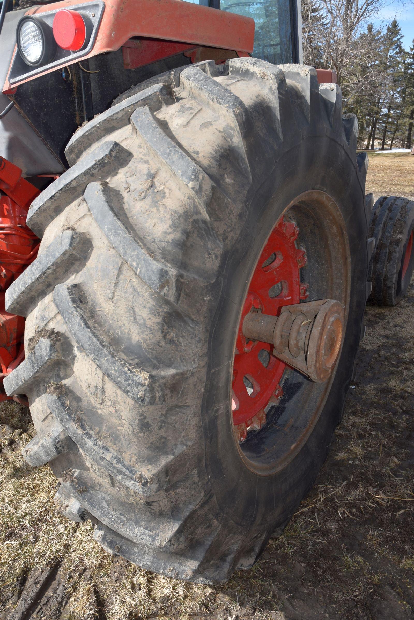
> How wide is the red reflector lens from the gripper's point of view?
Just about 0.12 m.
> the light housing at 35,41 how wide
It measures about 0.14 m.
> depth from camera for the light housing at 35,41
Around 1.76 m.
